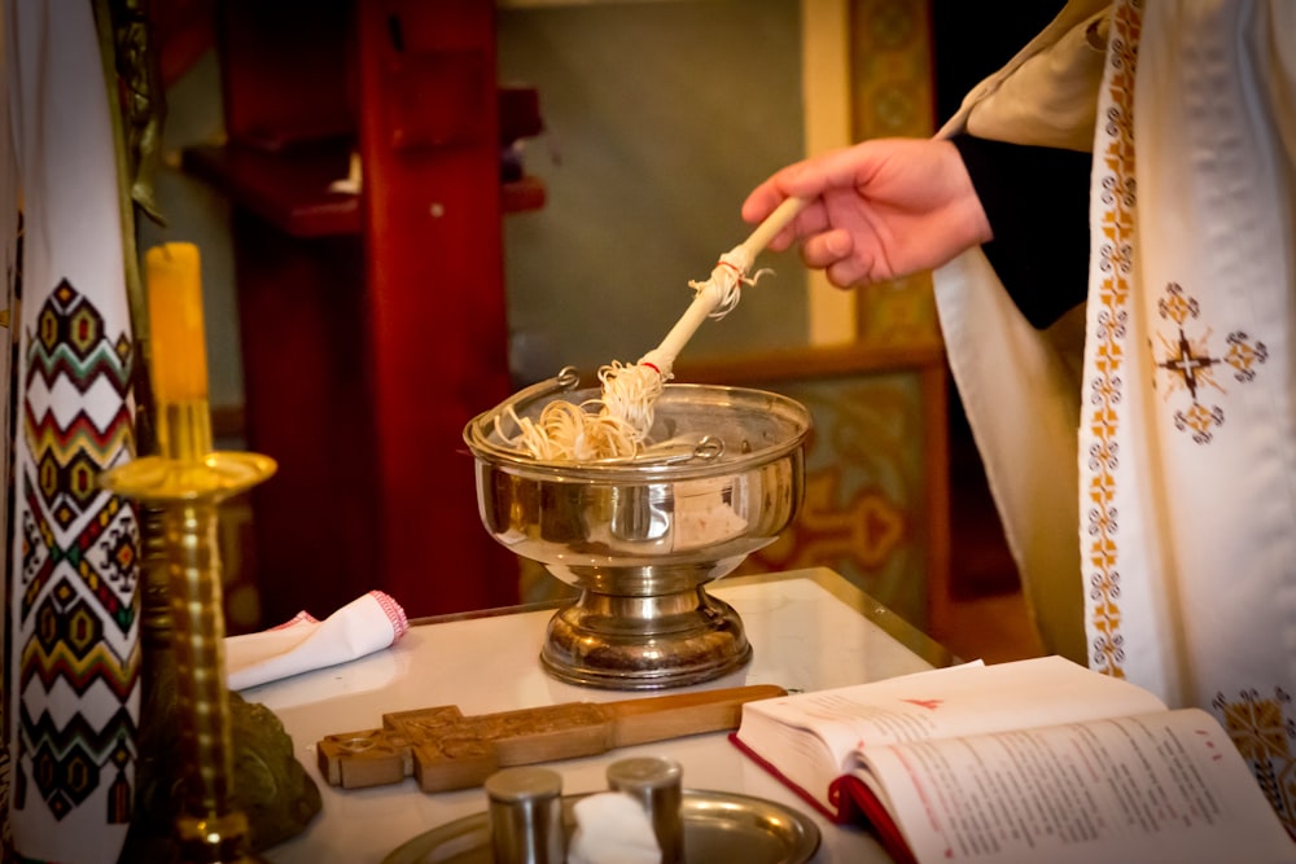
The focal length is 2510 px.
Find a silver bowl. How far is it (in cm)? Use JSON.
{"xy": [648, 530], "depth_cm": 169.5}
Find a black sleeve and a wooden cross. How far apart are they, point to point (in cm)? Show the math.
Black sleeve: at (1034, 220), depth ≈ 201.1 cm
Wooden cross: at (519, 738), depth ≈ 161.1 cm
Gap in the image plane ≈ 53.7 cm
Depth gap = 201.1 − 161.1 = 40.0 cm
Total distance = √(gap in the image plane² + depth gap²) = √(53.7² + 40.0²) = 67.0 cm
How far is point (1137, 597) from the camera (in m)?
1.751
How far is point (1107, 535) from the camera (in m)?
1.746
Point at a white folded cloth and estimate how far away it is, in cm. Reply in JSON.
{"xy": [314, 641], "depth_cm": 179.9}
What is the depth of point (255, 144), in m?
2.709
